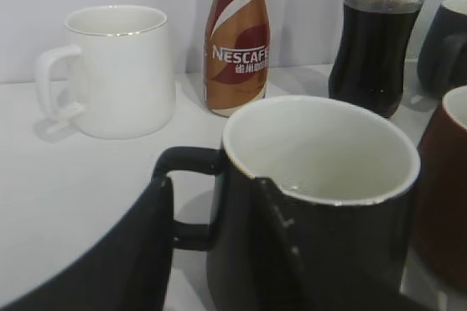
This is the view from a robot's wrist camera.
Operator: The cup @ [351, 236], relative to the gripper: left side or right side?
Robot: Right, judging by the image.
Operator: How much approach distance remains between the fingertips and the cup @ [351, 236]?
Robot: 14mm forward.
